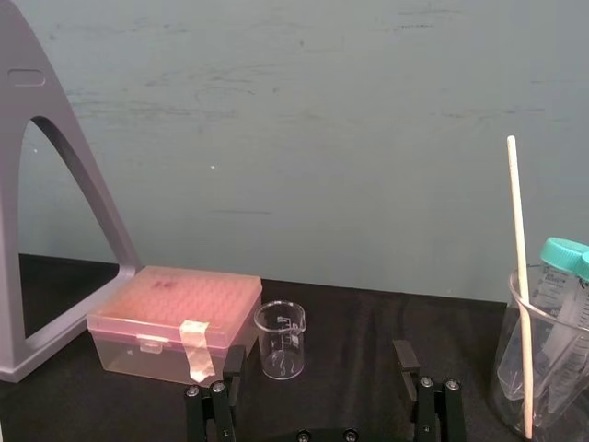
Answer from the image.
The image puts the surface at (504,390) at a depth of 23.4 cm.
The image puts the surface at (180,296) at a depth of 29.8 cm.
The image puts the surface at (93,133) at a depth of 69.6 cm.
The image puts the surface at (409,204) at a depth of 62.3 cm.
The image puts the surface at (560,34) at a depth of 49.7 cm.
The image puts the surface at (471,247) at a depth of 63.0 cm.
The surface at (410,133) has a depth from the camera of 58.0 cm.
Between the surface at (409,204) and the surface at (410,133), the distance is 12.1 cm.
